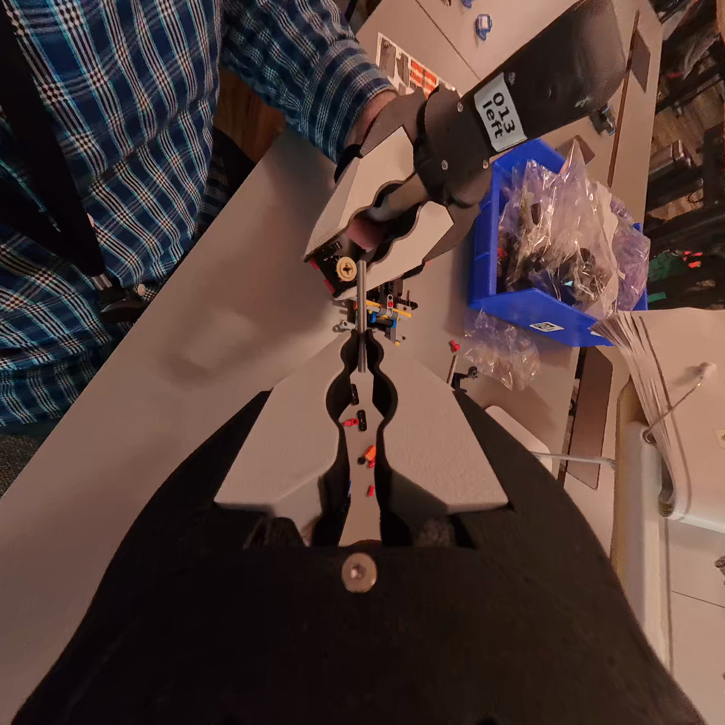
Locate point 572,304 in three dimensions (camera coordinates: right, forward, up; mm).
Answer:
(287, 415, 79)

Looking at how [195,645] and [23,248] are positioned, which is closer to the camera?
[195,645]

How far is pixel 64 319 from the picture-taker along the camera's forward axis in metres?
0.227

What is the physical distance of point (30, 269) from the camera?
186mm

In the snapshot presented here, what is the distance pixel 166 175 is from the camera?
23.6 cm

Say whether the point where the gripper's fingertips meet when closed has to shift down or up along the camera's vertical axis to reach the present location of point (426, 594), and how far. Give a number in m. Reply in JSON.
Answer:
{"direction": "down", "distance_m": 0.051}

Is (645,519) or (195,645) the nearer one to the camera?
(195,645)

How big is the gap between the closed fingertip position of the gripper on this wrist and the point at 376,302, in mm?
201

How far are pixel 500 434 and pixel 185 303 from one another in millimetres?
279

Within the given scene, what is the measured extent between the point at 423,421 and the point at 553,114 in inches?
7.81

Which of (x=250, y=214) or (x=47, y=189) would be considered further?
(x=250, y=214)

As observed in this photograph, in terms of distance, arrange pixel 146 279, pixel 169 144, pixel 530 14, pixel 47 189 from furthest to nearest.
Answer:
pixel 530 14, pixel 146 279, pixel 169 144, pixel 47 189

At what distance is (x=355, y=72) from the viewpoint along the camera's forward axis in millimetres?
265

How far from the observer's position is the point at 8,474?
0.708 meters

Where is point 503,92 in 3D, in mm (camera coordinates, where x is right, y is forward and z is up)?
(85, 184, 163)

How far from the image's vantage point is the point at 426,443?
0.078 metres

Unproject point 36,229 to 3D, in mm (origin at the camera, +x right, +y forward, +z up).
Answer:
(-179, 167, 73)

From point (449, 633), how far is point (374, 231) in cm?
25.2

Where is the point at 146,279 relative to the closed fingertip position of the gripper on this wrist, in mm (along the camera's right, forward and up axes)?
(-187, 110, 57)

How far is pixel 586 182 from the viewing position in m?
0.372

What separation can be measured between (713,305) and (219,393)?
2.600 meters

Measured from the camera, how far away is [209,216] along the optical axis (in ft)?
1.174

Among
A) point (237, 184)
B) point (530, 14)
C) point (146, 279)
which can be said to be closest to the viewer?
point (146, 279)

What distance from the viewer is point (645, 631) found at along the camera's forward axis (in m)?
0.223

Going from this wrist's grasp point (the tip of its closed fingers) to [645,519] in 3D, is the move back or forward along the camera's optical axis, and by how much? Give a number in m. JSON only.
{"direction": "forward", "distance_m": 0.093}

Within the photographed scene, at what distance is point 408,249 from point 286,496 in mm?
173

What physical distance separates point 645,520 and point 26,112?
46.1 cm
